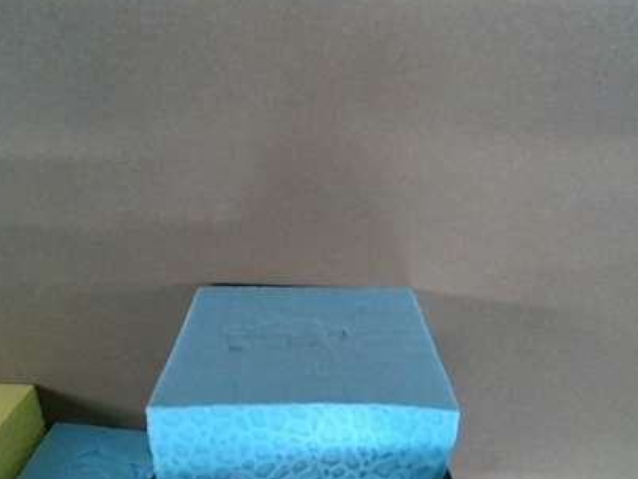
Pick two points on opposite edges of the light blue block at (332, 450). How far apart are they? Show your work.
True size ≈ 5.8 cm
Endpoints: (151, 449), (450, 452)
Apparent size = √((450 − 151)² + (452 − 449)²) = 299 px
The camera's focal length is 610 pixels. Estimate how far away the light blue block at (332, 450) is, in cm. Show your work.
Distance = focal length × true size / apparent size = 610 × 5.8 / 299 = 11.8 cm
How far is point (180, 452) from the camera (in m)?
0.115
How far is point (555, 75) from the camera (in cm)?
14.5
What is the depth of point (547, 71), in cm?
14.5
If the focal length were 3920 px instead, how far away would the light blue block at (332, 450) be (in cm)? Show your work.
Distance = focal length × true size / apparent size = 3920 × 5.8 / 299 = 76.0 cm
